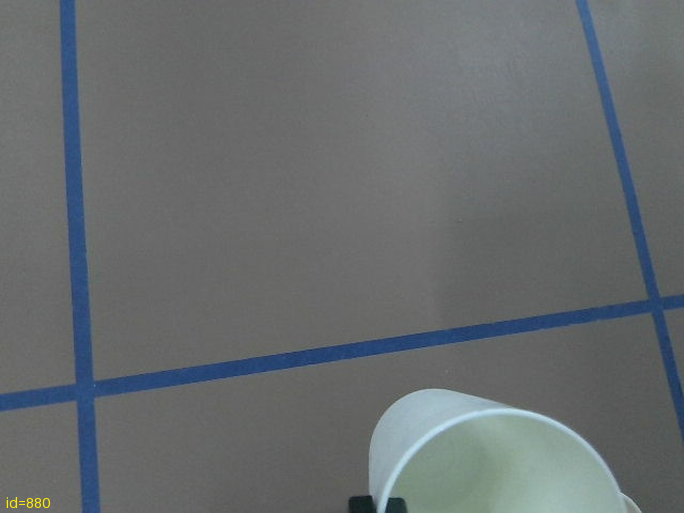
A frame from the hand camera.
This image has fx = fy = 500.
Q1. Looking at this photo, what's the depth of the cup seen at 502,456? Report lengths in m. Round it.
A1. 0.21

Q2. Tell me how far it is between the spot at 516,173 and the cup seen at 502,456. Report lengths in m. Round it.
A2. 0.23

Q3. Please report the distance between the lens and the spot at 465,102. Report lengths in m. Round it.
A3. 0.38

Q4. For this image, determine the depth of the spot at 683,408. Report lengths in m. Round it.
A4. 0.36

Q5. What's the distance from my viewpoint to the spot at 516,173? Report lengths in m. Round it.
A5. 0.38

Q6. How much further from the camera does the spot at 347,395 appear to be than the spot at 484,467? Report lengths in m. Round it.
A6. 0.11

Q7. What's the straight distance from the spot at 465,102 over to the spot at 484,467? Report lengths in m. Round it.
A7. 0.27

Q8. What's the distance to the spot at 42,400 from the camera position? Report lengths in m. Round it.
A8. 0.30

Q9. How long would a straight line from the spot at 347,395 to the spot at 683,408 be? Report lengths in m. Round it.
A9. 0.25

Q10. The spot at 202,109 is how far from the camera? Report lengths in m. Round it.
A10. 0.35

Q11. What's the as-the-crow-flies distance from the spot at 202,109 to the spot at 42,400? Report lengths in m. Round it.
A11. 0.21

